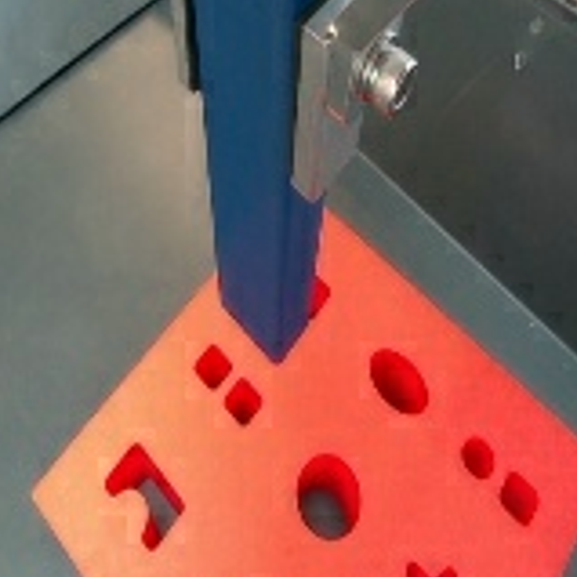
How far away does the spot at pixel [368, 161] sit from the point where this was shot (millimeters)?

around 482 mm

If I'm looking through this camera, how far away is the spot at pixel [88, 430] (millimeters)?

around 326 mm

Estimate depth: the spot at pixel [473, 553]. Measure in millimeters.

around 318 mm

